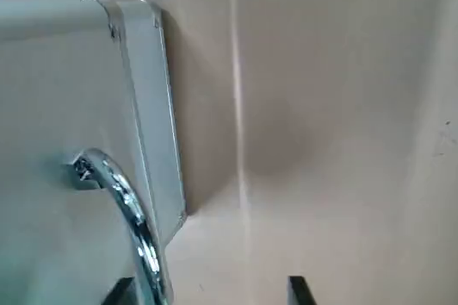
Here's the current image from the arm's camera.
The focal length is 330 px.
wrist-cam gripper alignment to the metal handle near (x=96, y=171) ... Left by 0.068 m / up by 0.049 m.
fingertips to the metal handle near (x=96, y=171) along approach axis ... 0.038 m.
